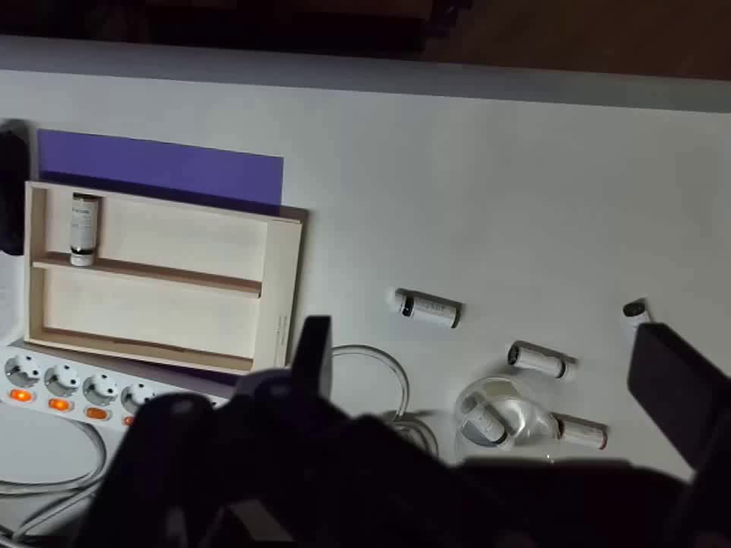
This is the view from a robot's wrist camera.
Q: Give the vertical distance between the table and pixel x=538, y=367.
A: It's 0.7 in up.
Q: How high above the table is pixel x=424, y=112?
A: It's 0.0 in up.
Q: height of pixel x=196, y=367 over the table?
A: Its height is 0.9 in.
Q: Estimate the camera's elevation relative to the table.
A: It's 24.2 in up.
